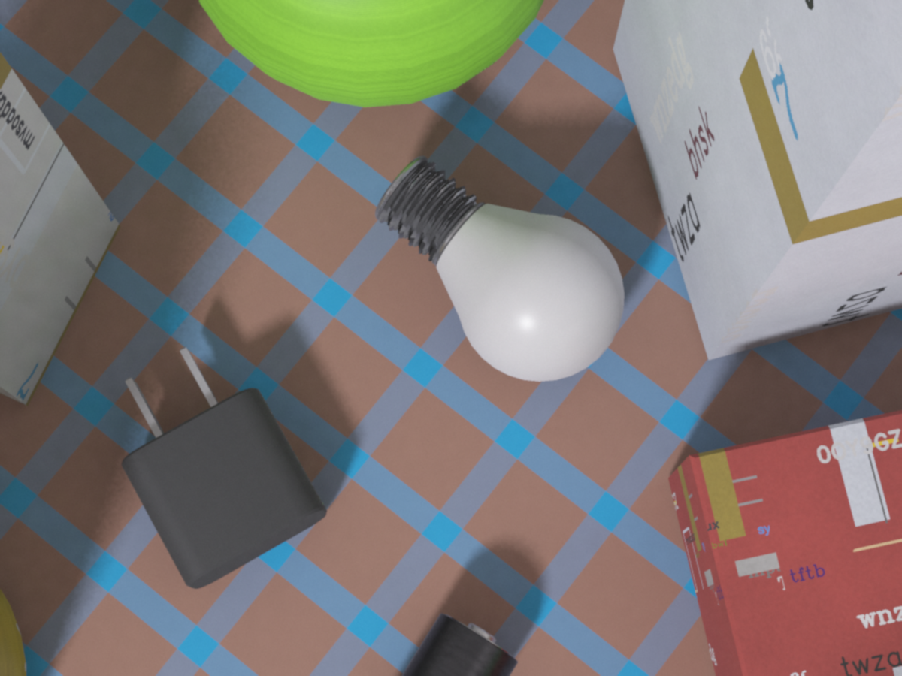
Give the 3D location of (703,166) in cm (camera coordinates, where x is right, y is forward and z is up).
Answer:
(4.7, 32.9, 3.2)

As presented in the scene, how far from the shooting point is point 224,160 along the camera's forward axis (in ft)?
1.258

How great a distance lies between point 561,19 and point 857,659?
0.503ft

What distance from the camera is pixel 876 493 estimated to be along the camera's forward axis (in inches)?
13.10

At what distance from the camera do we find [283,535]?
35.7cm

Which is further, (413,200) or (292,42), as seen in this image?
(413,200)

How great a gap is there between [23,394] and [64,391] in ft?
0.033

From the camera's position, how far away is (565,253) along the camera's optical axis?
0.346 meters

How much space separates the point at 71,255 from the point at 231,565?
71 millimetres

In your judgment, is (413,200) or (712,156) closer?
(712,156)

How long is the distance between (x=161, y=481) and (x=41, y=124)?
0.259ft

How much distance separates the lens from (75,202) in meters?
0.345

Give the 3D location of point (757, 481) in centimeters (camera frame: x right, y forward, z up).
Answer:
(5.8, 33.3, -2.7)

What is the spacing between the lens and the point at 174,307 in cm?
37.7

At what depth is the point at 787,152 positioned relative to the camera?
26.9cm

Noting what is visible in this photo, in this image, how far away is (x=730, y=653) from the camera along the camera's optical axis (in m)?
0.336

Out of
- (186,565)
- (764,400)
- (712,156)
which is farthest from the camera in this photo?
(764,400)
